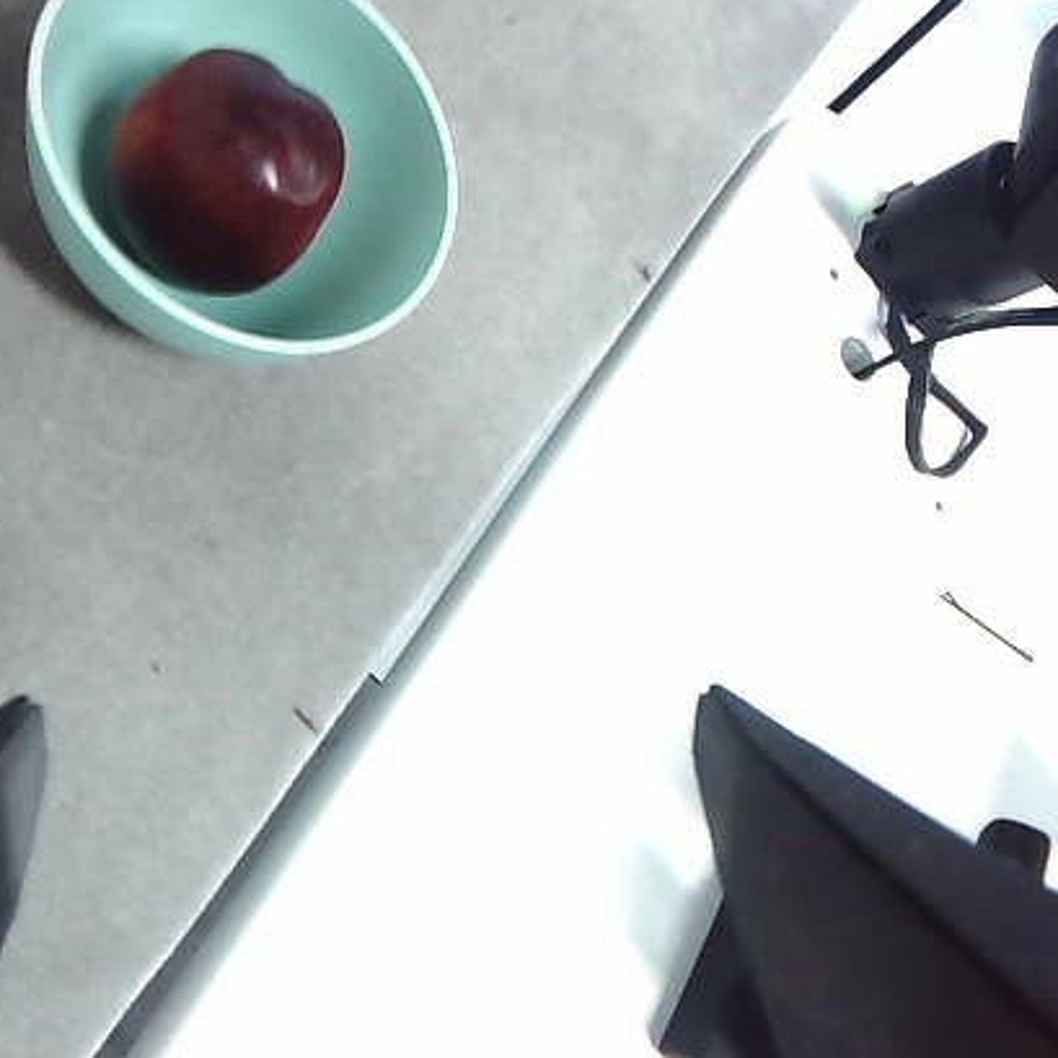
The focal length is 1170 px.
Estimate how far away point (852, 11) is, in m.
0.560
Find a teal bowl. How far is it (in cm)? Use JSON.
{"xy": [391, 259], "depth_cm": 34.0}
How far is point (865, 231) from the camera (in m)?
0.509
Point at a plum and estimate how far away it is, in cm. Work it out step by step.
Position in the image: (226, 166)
Edges: (127, 102), (315, 240)
Apparent size = sqrt((315 - 127)^2 + (240 - 102)^2) = 233 px
True size ≈ 6.1 cm
Depth = focal length * true size / apparent size = 1170 * 6.1 / 233 = 30.6 cm
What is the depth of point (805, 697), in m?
0.423
